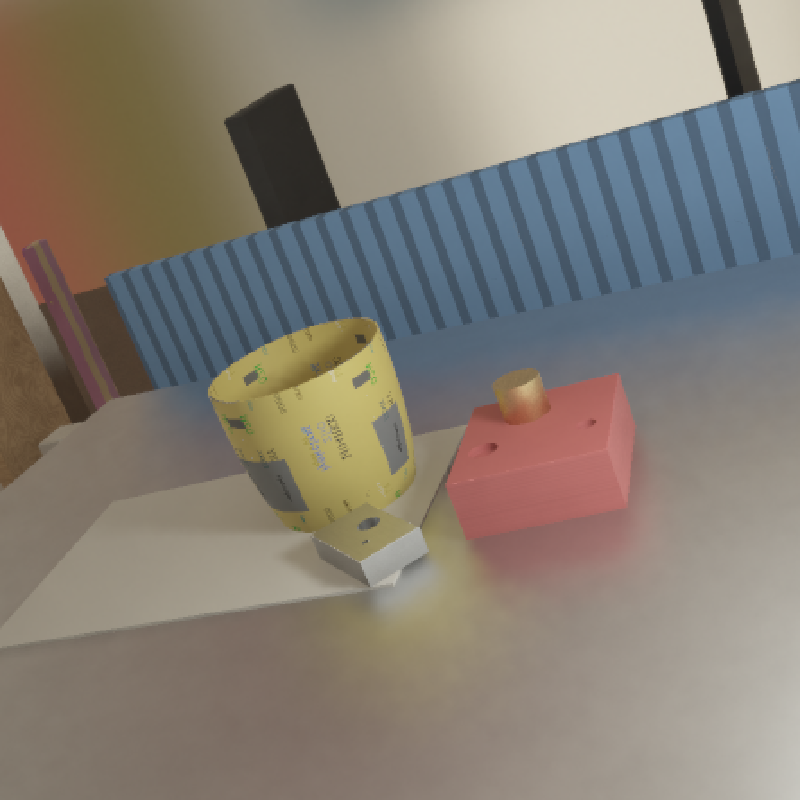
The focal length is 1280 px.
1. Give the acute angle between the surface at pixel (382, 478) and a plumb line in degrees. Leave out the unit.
11
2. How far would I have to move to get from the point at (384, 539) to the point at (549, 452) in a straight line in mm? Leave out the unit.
144
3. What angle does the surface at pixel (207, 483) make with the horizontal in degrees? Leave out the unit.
4
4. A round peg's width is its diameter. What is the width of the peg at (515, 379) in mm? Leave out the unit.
39
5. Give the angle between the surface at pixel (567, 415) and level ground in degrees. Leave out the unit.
0
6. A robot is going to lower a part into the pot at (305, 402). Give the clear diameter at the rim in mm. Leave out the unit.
157
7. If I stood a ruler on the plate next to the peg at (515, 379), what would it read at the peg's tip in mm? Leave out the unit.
32
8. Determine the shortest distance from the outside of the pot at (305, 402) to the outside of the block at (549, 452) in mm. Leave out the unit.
59
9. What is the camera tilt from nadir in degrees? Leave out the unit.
70
